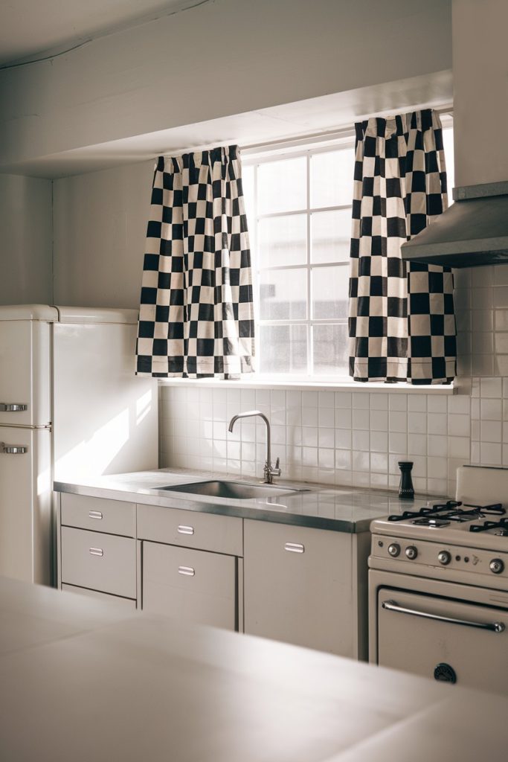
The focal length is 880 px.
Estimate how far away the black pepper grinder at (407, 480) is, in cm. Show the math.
Edge pixels: (406, 461), (406, 499)
True size ≈ 15.6 cm
Apparent size = 499 − 461 = 38 px
Distance = focal length × true size ÷ apparent size = 880 × 15.6 ÷ 38 = 361.3 cm
